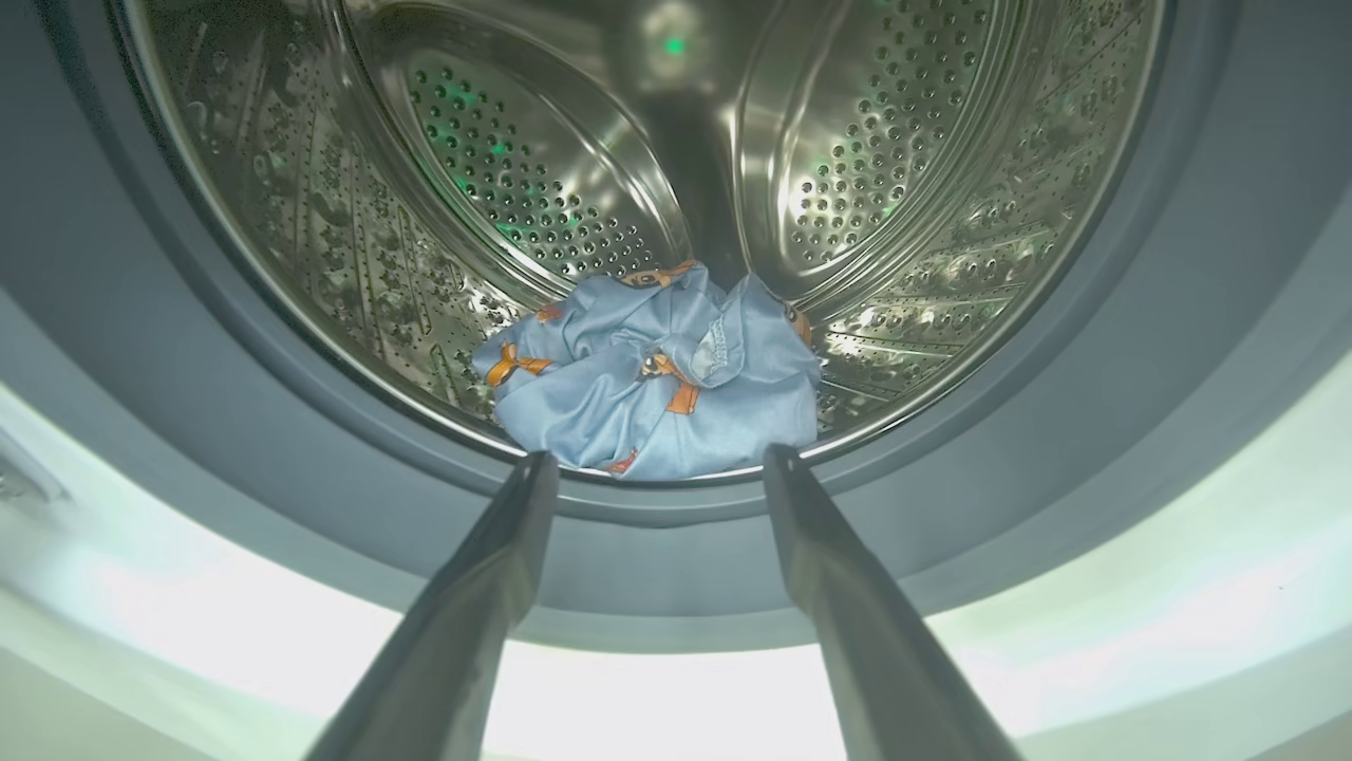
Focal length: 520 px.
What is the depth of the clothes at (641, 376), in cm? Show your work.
True span ≈ 15.4 cm
Edges: (494, 398), (812, 351)
Span in the image = √((812 − 494)² + (398 − 351)²) = 321 px
Distance from the camera = focal length × true span ÷ span in the image = 520 × 15.4 ÷ 321 = 24.9 cm
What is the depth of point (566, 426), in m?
0.23
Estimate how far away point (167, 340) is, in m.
0.14
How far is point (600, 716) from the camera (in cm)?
21.2
